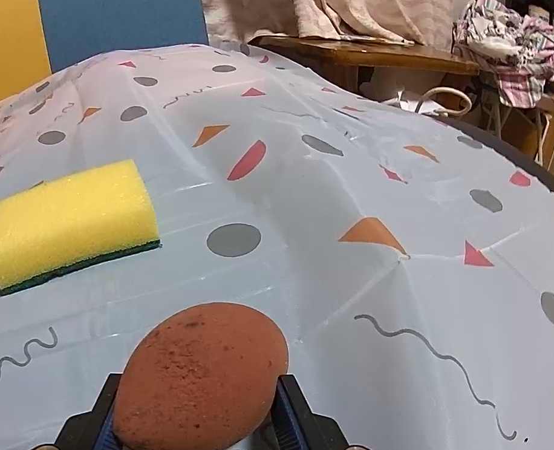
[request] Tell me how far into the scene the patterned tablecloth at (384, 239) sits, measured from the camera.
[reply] 17.7cm
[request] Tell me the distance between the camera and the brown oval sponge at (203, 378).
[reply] 9.6cm
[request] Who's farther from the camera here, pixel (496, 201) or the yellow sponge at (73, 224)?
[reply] pixel (496, 201)
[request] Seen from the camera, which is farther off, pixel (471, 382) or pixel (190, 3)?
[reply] pixel (190, 3)
